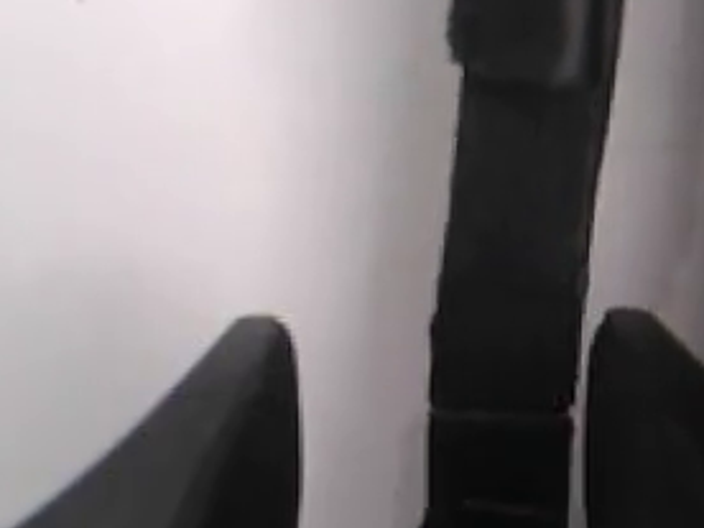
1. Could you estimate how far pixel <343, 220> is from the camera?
146 mm.
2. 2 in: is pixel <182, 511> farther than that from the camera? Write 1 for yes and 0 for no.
1
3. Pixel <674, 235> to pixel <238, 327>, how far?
49 mm.
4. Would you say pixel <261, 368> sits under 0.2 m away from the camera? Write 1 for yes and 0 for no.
1
